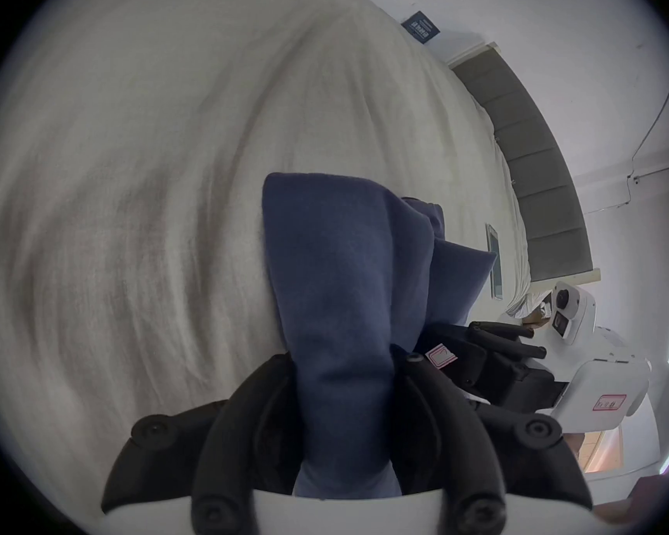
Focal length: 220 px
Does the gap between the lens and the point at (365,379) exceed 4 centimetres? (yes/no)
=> yes
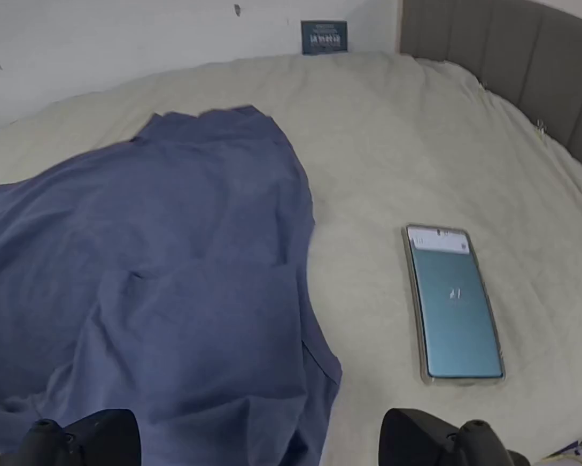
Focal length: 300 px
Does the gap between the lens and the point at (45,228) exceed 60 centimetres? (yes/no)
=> no
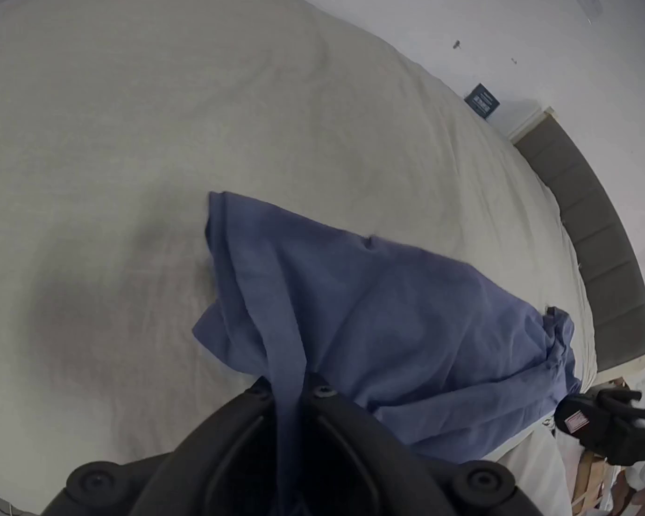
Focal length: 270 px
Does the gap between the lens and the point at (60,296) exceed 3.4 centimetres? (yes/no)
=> yes
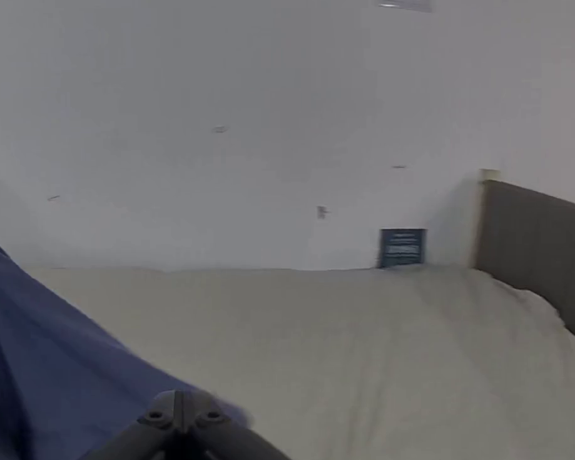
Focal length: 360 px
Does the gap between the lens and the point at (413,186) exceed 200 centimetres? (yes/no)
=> no
